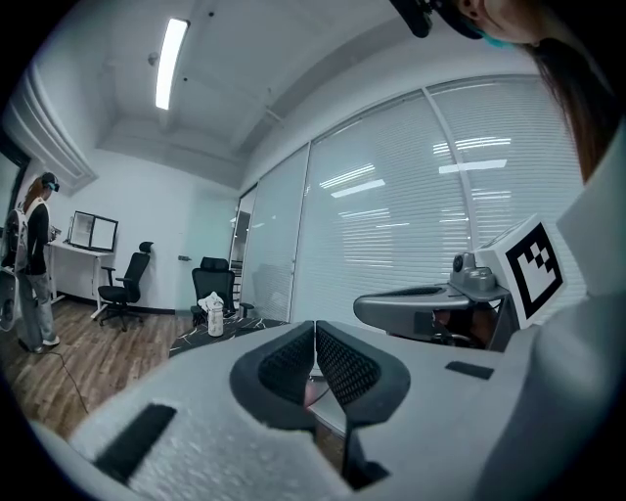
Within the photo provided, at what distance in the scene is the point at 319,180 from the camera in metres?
1.143

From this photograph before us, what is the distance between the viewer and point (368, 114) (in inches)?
35.63

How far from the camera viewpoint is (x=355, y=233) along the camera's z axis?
2.789 ft

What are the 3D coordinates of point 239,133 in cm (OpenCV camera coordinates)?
(-138.7, -216.5, 218.8)

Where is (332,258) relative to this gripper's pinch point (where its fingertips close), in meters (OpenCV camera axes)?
(0.113, 0.012, 0.825)

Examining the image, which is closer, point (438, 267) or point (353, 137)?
point (438, 267)

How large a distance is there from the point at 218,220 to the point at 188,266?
38.47 inches

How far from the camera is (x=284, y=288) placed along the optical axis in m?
1.206

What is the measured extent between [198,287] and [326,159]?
1.831m

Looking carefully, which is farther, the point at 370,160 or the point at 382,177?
the point at 370,160

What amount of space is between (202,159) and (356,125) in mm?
2826

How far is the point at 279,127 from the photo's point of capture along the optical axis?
6.266ft

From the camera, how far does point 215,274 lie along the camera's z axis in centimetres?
160.0

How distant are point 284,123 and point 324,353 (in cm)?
286.4

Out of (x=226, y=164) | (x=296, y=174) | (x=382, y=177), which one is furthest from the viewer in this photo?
(x=226, y=164)

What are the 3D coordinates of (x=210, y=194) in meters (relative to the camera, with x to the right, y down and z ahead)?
(-1.886, -1.005, 2.319)

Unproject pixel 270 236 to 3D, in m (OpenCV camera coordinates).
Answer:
(-0.446, -0.129, 1.509)

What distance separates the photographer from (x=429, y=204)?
589mm

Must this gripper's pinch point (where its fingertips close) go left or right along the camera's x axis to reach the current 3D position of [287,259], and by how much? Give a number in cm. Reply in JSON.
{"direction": "left", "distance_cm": 22.8}

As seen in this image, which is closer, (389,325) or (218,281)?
(389,325)

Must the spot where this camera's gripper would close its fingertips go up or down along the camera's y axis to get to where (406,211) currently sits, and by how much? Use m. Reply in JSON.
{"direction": "up", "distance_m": 0.241}

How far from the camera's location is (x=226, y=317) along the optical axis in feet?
4.103

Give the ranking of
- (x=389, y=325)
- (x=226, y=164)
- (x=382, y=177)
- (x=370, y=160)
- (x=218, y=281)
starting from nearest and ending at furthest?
(x=389, y=325) < (x=382, y=177) < (x=370, y=160) < (x=218, y=281) < (x=226, y=164)

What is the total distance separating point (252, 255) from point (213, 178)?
1934 millimetres

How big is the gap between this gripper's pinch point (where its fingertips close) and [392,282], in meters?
0.681

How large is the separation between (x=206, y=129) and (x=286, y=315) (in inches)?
139.91

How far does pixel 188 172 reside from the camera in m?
2.007
